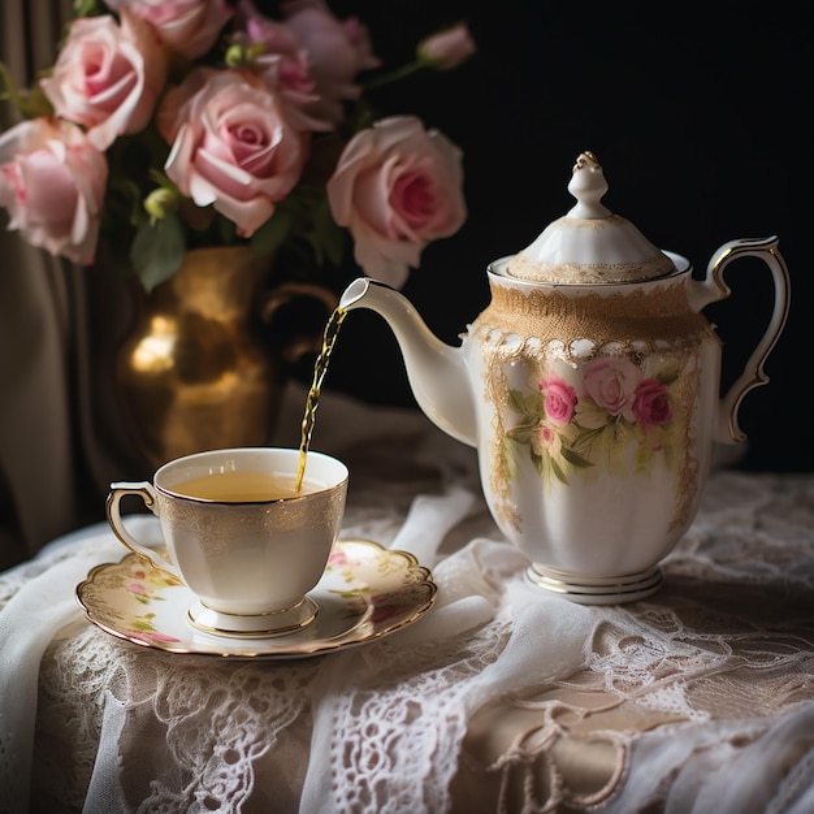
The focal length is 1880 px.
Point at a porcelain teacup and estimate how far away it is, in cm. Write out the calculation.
Location: (242, 533)
Opposite edges: (107, 505), (328, 551)
Span in the image = √((328 - 107)² + (551 - 505)²) = 226 px
Real span ≈ 9.6 cm
Distance from the camera = focal length × real span / span in the image = 1880 × 9.6 / 226 = 79.9 cm
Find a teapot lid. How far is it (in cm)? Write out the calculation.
Location: (589, 241)
Opposite edges: (511, 258), (671, 260)
Span in the image = √((671 - 511)² + (260 - 258)²) = 160 px
Real span ≈ 7.0 cm
Distance from the camera = focal length × real span / span in the image = 1880 × 7.0 / 160 = 82.2 cm
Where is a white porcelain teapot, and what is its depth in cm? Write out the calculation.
Location: (589, 390)
Opposite edges: (581, 156), (593, 601)
Span in the image = √((593 - 581)² + (601 - 156)²) = 445 px
Real span ≈ 19.4 cm
Distance from the camera = focal length × real span / span in the image = 1880 × 19.4 / 445 = 82.0 cm
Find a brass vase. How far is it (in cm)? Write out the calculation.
Location: (210, 355)
Opposite edges: (147, 462), (264, 259)
Span in the image = √((264 - 147)² + (462 - 259)²) = 234 px
Real span ≈ 12.3 cm
Distance from the camera = focal length × real span / span in the image = 1880 × 12.3 / 234 = 98.8 cm
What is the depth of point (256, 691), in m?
0.779
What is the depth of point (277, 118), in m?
0.929
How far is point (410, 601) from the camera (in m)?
0.834
